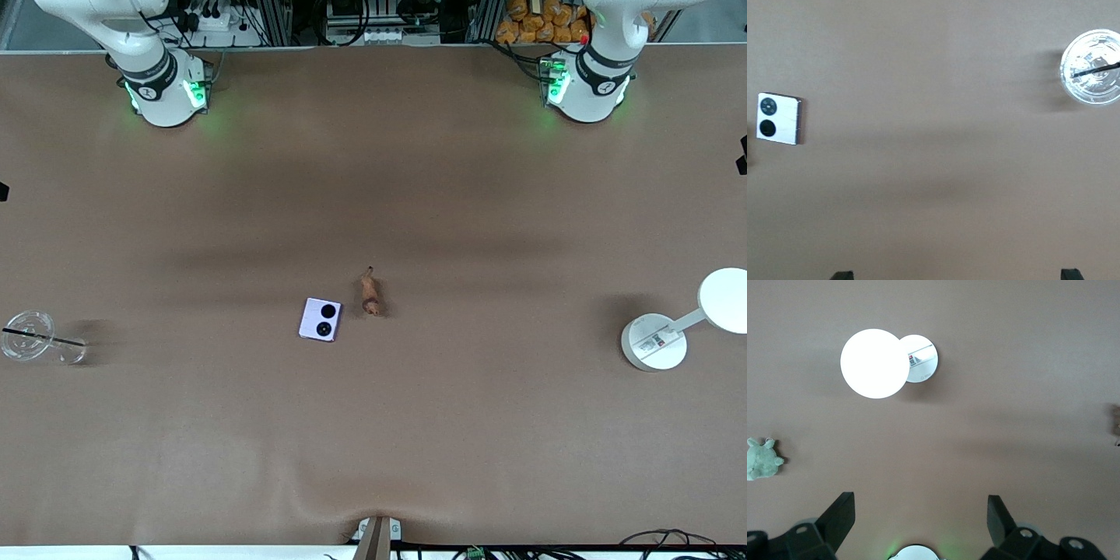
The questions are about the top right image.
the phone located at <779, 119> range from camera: 630 mm
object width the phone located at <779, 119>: 82 mm
